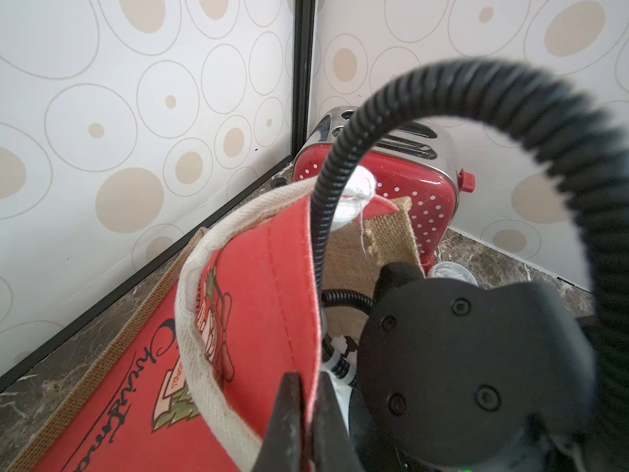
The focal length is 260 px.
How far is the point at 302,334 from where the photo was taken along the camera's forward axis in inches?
3.44

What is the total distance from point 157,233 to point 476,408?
52.2 centimetres

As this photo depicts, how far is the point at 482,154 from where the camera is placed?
52.3cm

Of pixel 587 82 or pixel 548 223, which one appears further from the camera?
pixel 548 223

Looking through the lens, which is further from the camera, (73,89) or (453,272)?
(453,272)

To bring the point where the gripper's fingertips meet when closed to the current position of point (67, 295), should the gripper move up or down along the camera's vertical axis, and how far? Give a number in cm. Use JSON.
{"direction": "down", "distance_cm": 3.4}

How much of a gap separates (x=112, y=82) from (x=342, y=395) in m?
0.418

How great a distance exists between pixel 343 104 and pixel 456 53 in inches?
9.27

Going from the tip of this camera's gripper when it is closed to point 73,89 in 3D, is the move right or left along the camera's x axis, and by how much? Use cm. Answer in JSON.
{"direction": "left", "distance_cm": 27.7}

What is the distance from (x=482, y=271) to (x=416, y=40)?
0.410 meters

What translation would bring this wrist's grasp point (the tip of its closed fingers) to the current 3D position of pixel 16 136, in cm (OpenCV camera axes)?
(-31.7, -15.1, 17.5)

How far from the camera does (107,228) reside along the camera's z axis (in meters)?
0.395

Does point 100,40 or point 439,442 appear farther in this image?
point 100,40

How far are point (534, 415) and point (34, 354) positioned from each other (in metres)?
0.555

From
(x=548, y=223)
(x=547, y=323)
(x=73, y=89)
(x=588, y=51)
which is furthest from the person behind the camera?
(x=548, y=223)

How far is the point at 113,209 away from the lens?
0.391 m

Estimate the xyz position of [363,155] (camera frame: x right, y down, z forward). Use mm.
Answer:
(14, -23, 80)

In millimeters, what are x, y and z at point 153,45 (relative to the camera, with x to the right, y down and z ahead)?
(-217, -239, 345)

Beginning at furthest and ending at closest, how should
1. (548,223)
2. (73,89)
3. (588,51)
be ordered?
(548,223) > (588,51) > (73,89)

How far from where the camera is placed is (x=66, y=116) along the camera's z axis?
29.9 cm

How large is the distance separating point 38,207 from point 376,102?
0.431 meters

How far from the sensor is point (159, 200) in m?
0.451

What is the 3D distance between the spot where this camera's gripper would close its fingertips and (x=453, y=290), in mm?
62

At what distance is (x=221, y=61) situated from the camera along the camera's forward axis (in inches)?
17.36

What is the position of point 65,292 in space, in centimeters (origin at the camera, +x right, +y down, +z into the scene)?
(-37.1, 7.9, 37.7)

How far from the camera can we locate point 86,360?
346 millimetres

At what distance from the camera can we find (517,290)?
0.086m
